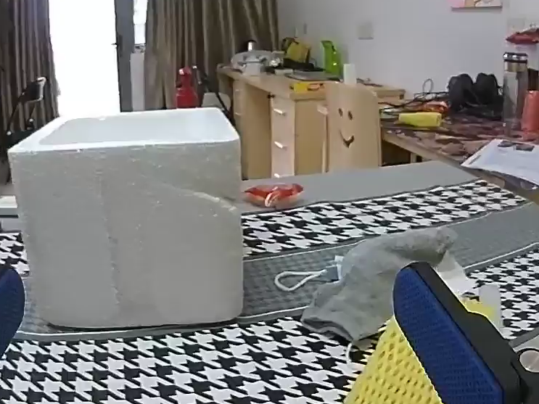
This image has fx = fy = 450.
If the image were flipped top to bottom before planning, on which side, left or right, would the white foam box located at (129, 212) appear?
left
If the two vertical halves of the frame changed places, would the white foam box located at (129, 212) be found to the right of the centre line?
yes
